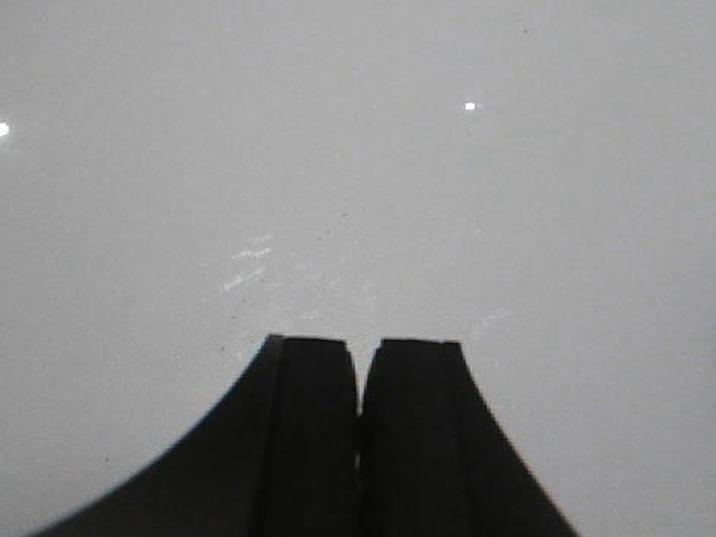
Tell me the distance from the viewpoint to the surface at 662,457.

~34.7 centimetres.

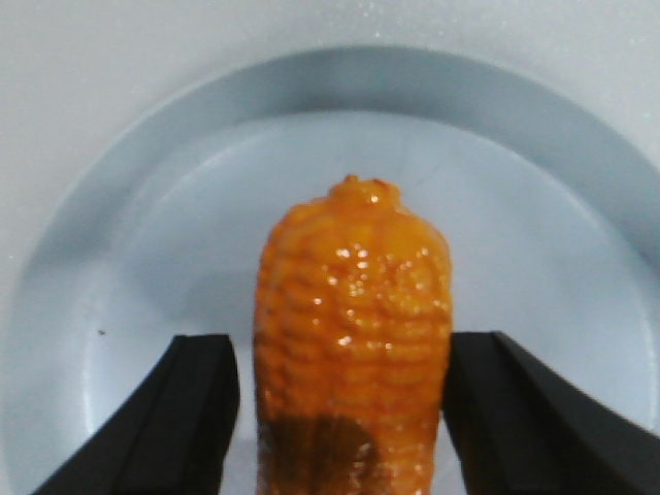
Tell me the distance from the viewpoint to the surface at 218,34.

~13.4 centimetres.

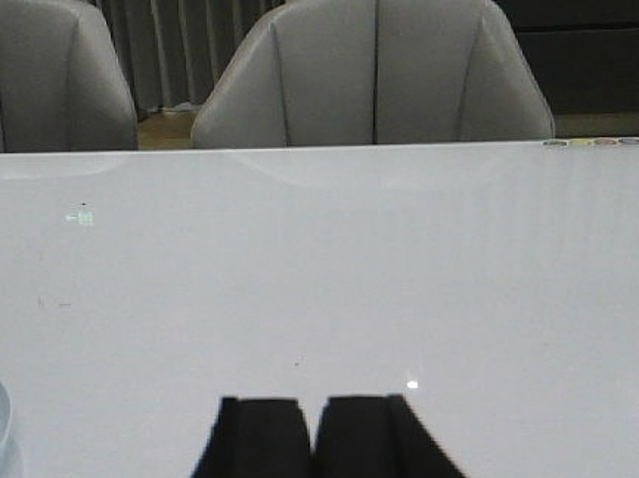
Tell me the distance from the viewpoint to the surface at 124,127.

~108.2 centimetres.

